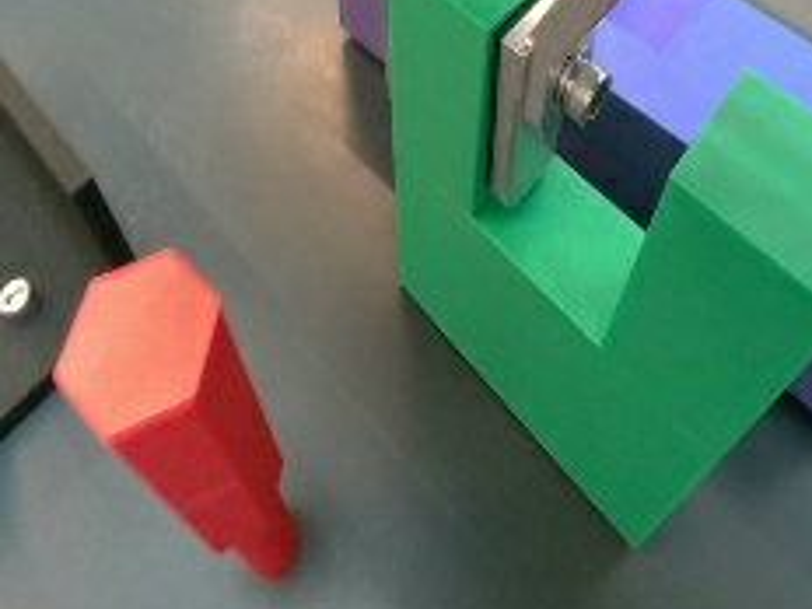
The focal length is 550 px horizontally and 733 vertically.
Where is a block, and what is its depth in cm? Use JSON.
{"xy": [152, 362], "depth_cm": 7.5}
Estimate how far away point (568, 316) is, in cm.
13.5
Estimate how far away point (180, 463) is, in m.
0.08
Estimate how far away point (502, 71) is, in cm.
11.6
